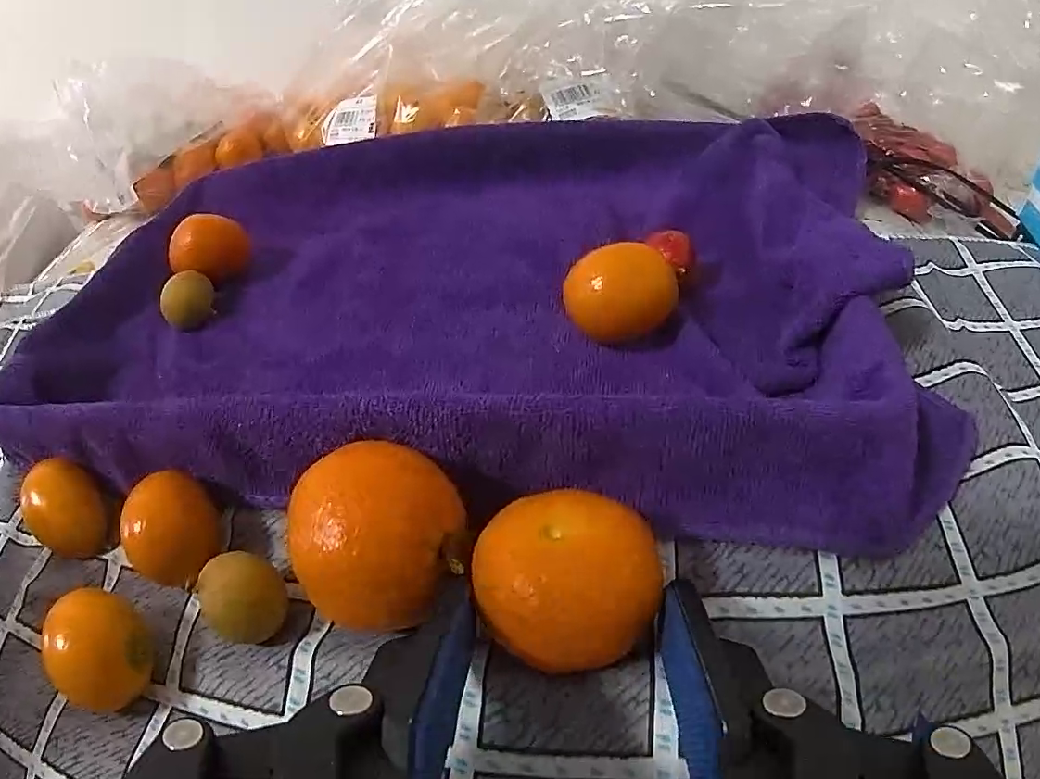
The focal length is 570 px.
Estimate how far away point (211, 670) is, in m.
0.12
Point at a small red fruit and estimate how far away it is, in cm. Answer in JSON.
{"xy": [670, 247], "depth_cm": 18.8}
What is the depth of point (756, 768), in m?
0.07
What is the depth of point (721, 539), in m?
0.14
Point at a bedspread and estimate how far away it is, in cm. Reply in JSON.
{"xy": [1019, 523], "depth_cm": 12.5}
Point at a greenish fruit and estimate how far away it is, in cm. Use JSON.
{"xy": [241, 596], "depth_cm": 11.6}
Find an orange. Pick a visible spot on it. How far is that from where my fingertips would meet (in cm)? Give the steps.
Where the fingertips would meet: at (572, 607), depth ≈ 12.9 cm
Orange: at (618, 289), depth ≈ 16.7 cm
Ahead = object depth − fingertip depth = 16.7 − 12.9 = 3.8 cm
Right of the fingertips ≈ 1.4 cm
Down from the fingertips ≈ -8.5 cm
Straight-line distance = √(ahead² + right² + down²) = √(3.8² + 1.4² + (-8.5)²) = 9.4 cm
